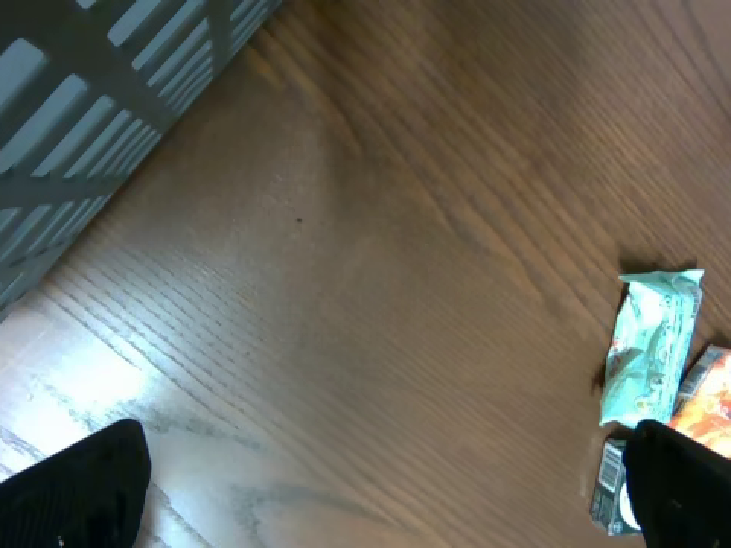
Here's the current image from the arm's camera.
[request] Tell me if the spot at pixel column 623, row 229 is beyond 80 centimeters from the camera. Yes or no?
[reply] No.
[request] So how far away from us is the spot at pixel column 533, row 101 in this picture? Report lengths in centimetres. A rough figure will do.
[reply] 32 centimeters.
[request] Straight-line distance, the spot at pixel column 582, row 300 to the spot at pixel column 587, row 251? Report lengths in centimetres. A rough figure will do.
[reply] 3 centimeters.
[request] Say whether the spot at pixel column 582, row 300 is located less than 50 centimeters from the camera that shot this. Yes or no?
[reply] Yes.
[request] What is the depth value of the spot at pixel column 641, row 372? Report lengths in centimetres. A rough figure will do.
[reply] 32 centimeters.
